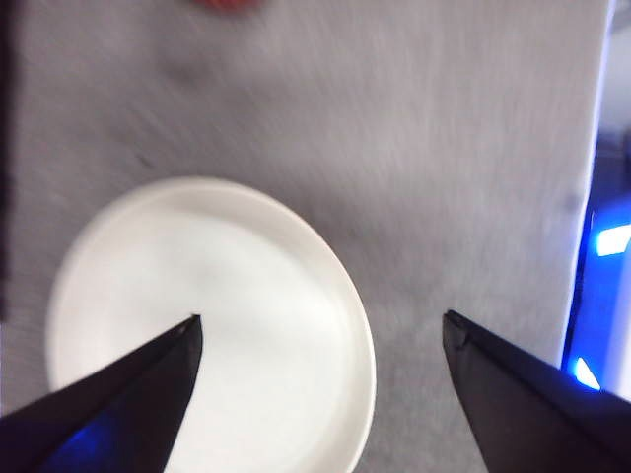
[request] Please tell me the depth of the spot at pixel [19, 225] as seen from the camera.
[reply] Approx. 312 mm
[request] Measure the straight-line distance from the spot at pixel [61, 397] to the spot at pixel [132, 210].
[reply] Approx. 216 mm
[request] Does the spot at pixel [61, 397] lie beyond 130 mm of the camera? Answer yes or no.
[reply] No
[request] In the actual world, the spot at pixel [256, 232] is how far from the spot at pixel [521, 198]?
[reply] Approx. 143 mm
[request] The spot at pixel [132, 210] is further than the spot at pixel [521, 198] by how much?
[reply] Approx. 38 mm
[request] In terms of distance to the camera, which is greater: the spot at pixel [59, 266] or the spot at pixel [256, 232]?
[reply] The spot at pixel [59, 266]
